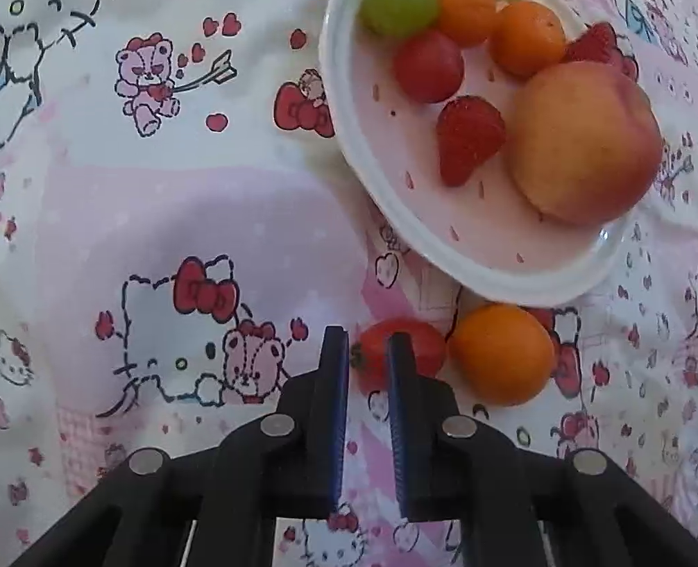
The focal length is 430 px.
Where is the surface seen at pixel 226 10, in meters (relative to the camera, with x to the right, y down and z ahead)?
(-0.052, -0.111, 0.145)

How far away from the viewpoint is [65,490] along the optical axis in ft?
0.390

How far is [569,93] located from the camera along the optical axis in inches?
5.91

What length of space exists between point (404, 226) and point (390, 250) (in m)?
0.017

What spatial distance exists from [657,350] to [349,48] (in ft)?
0.803

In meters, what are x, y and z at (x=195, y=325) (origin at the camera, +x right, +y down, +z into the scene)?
(-0.051, 0.015, 0.137)

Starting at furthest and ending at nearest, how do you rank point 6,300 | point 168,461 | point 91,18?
1. point 91,18
2. point 6,300
3. point 168,461

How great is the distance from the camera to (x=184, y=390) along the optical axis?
0.456 feet

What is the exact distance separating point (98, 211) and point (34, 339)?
0.048m

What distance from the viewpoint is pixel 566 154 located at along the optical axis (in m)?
0.156

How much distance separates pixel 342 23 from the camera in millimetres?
151

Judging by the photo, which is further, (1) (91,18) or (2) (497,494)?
(1) (91,18)

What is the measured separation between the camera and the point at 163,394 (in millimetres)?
136

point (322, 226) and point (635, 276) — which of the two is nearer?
point (322, 226)

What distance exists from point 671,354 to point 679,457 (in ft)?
0.250

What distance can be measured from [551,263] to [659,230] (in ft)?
0.394

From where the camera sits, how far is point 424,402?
91mm

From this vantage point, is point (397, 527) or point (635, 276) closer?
point (397, 527)

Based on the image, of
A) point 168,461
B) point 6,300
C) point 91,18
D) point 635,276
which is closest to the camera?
point 168,461

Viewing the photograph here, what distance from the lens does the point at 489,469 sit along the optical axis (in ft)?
0.221

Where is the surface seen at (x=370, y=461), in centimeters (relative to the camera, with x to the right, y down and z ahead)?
(0.8, 6.8, 15.3)

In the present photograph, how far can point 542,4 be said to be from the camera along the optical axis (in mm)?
181

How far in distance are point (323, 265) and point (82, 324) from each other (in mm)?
87
